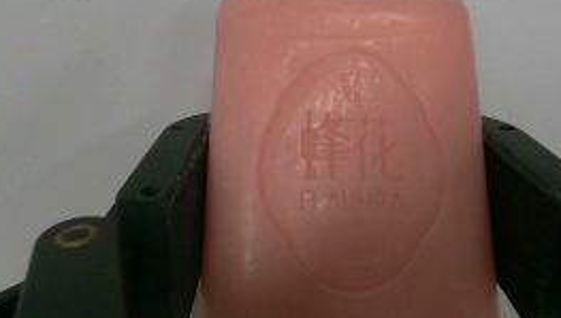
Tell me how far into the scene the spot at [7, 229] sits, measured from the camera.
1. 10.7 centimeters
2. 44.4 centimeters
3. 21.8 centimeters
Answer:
1. 10.7 centimeters
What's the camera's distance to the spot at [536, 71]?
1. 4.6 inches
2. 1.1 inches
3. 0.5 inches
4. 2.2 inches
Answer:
1. 4.6 inches
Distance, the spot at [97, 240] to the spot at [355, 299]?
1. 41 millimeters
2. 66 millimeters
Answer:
1. 41 millimeters
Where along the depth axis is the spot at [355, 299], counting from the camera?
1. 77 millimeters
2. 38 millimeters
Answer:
1. 77 millimeters
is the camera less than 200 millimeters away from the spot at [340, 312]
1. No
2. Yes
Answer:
2. Yes
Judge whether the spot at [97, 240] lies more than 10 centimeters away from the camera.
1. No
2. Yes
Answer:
1. No
